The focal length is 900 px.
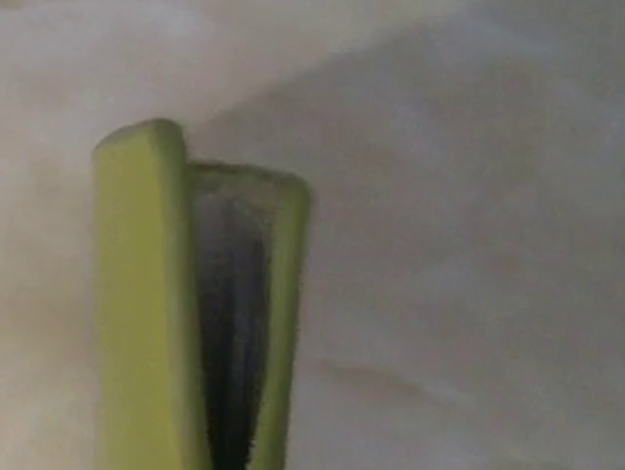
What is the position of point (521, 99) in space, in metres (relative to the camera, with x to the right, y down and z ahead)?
(0.037, -0.024, 0.171)

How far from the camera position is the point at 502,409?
0.564ft

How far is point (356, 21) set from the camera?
0.160 meters

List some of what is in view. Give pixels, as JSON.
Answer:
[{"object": "olive-green card holder", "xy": [208, 407]}]

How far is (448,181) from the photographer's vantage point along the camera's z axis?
167 millimetres

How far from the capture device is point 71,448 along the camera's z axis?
146 mm

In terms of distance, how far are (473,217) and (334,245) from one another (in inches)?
1.05

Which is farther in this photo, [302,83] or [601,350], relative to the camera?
[601,350]

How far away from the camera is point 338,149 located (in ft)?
0.525

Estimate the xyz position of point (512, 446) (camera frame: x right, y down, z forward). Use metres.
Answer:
(0.037, 0.040, 0.173)

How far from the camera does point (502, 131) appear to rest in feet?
0.558

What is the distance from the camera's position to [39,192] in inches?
5.65

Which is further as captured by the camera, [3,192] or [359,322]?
[359,322]

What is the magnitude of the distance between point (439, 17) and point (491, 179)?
0.030m

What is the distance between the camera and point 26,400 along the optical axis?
0.470 feet

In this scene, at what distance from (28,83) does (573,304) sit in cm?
10.7

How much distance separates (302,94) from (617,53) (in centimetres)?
6.1
